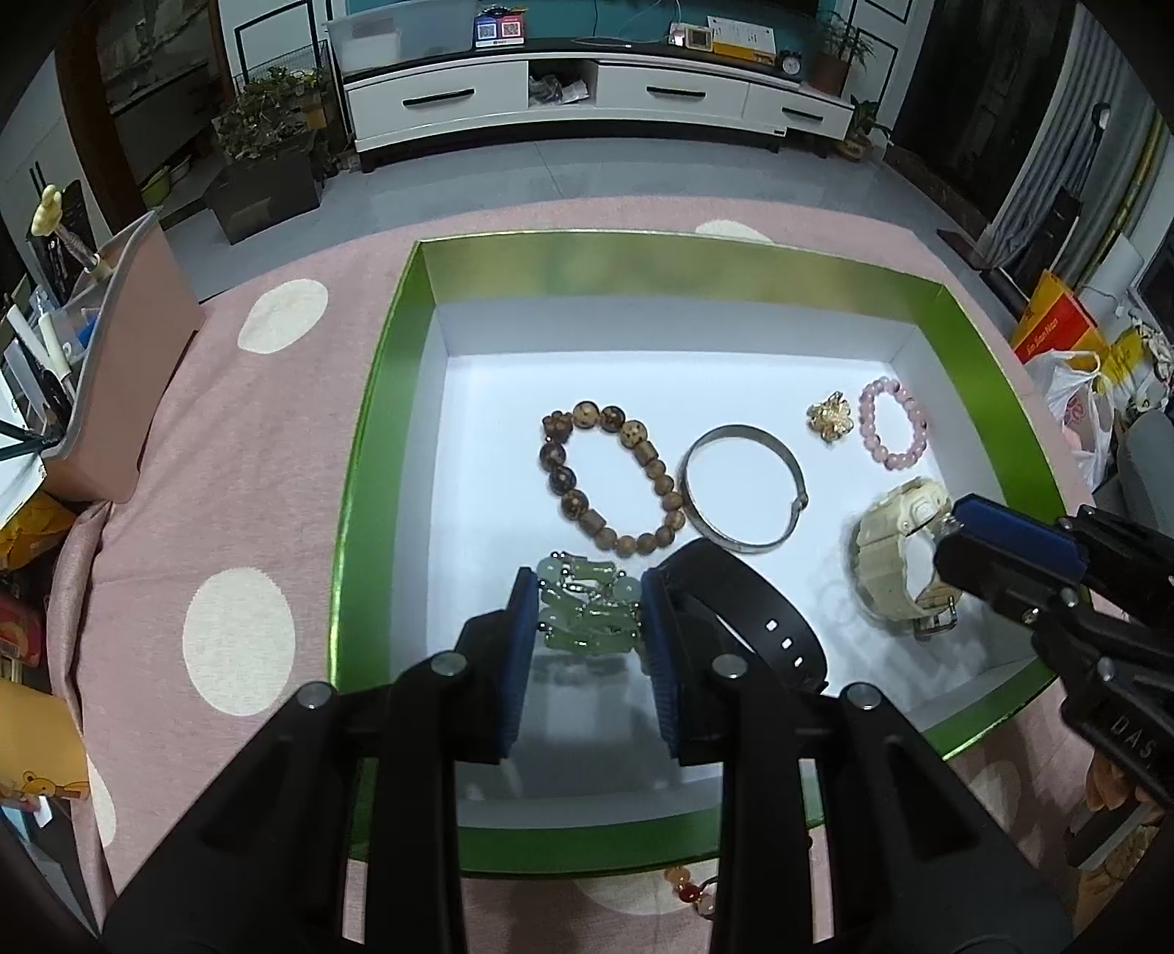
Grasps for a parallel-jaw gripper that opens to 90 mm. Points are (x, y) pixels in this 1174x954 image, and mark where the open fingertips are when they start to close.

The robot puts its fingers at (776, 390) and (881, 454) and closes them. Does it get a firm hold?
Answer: No

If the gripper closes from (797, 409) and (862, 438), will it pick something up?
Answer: Yes

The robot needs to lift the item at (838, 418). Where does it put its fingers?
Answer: [[811, 396], [847, 450]]

